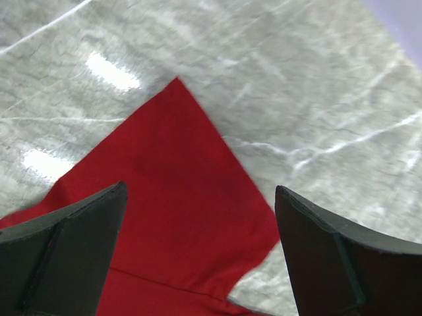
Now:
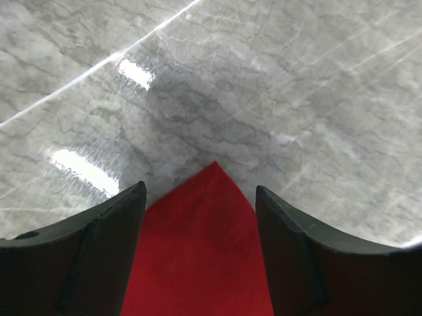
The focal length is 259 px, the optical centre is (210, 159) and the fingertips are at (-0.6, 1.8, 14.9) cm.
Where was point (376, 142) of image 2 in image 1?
[298, 67]
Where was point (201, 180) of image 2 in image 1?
[167, 94]
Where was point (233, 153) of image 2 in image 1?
[191, 73]
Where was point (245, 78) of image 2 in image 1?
[196, 15]
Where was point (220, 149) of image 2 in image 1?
[181, 70]
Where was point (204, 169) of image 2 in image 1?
[169, 84]
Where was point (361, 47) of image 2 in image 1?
out of view
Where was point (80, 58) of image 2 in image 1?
out of view
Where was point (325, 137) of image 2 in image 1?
[259, 62]
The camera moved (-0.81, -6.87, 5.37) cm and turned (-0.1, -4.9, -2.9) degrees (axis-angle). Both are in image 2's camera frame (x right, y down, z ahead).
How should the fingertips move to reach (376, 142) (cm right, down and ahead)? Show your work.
Match in image 1: (298, 67)
Lens distortion: small
Corrected for the turn = (298, 67) rotated by (0.1, 4.9, 2.9) degrees = (328, 69)
Shift in y = 69 - 142 = -73 px
Pixels from centre = 69 - 159 = -90 px
Depth = (focal length * move down - pixels from centre * move ahead) / shift = (259 * (-6.87) - (-90) * 5.37) / (-73) = (-1779.33 - (-483.3)) / (-73) = -1296.03 / (-73) = 17.8 cm
Right of the camera: about 11.6 cm
Down from the camera: about -1.2 cm
From the fingertips = (right, down, depth) - fingertips = (11.6, -1.2, 17.8) - (-0.6, 1.8, 14.9) = (12.2, -3.0, 2.9) cm
Is that point where the fingertips would close? no
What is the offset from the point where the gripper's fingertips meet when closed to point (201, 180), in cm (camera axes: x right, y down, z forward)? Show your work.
Match in image 1: (167, 94)
Lens distortion: small
Corrected for the turn = (167, 94) rotated by (0.1, 4.9, 2.9) degrees = (193, 93)
Shift in y = 93 - 180 = -87 px
Pixels from centre = 93 - 159 = -66 px
Depth = (focal length * move down - pixels from centre * move ahead) / shift = (259 * (-6.87) - (-66) * 5.37) / (-87) = (-1779.33 - (-354.42)) / (-87) = -1424.91 / (-87) = 16.4 cm
Right of the camera = (x - centre x) * depth / focal length = (201 - 210) * 16.4 / 259 = -0.6 cm
Down from the camera = (y - centre y) * depth / focal length = (180 - 159) * 16.4 / 259 = 1.3 cm
From the fingertips = (right, down, depth) - fingertips = (-0.6, 1.3, 16.4) - (-0.6, 1.8, 14.9) = (0.0, -0.5, 1.5) cm
Is that point where the fingertips would close? maybe
